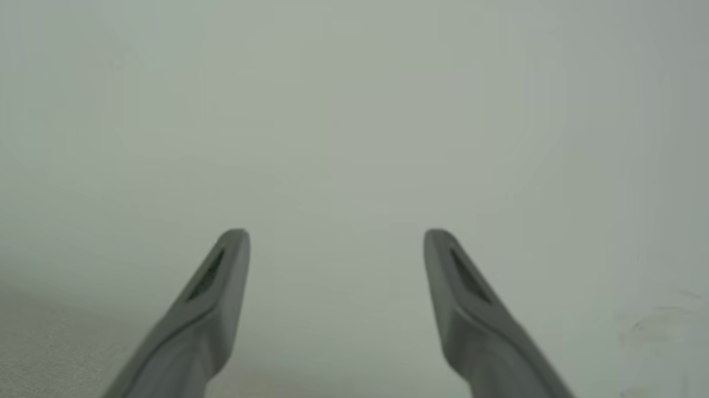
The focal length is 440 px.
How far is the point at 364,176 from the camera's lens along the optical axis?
0.564 metres

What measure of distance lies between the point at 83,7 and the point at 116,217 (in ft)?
0.955

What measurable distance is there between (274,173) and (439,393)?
37.7 centimetres

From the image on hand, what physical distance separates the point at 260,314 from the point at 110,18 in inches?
17.81

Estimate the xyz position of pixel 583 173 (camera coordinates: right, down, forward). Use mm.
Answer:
(265, -29, 526)

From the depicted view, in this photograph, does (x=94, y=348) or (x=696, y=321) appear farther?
(x=696, y=321)

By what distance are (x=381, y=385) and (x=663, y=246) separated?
39.6cm

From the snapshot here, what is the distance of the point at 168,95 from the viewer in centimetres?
58.2

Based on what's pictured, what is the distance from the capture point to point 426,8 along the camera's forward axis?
51.7 centimetres

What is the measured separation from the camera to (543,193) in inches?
21.14

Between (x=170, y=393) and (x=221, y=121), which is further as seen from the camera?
(x=221, y=121)

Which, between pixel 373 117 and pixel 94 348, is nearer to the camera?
pixel 94 348

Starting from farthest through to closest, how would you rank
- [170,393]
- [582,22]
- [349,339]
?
[349,339] → [582,22] → [170,393]

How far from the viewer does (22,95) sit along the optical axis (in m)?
0.616

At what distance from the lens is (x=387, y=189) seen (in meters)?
0.563

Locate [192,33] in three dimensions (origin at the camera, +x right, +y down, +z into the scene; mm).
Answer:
(-209, -213, 561)

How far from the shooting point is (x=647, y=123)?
0.505 meters

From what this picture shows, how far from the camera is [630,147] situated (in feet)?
1.681

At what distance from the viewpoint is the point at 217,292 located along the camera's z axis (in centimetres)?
8.5

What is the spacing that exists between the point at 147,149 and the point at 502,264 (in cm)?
49.9

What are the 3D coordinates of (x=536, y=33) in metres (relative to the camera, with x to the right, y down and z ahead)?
(0.201, -0.184, 0.505)

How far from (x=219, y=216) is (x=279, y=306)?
15.2cm

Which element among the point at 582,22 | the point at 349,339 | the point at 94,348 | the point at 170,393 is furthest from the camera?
the point at 349,339
